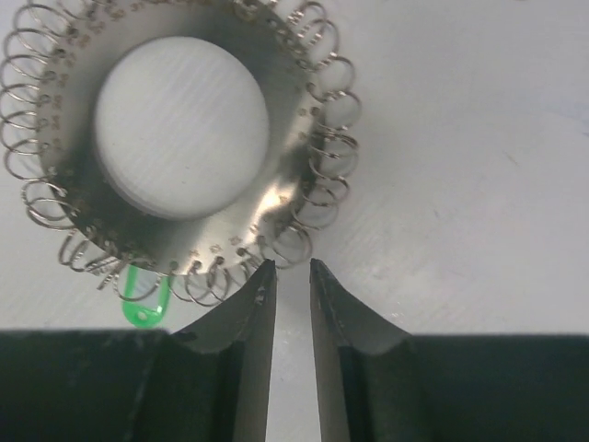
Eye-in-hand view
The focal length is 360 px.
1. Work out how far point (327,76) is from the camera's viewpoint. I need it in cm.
Approximately 17.1cm.
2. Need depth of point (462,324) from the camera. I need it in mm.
Roughly 187mm.
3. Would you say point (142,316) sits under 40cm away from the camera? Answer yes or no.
Yes.
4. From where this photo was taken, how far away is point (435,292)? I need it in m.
The depth is 0.184m.
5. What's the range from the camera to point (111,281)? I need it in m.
Roughly 0.187m from the viewpoint.
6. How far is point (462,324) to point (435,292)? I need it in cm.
I get 2.3cm.
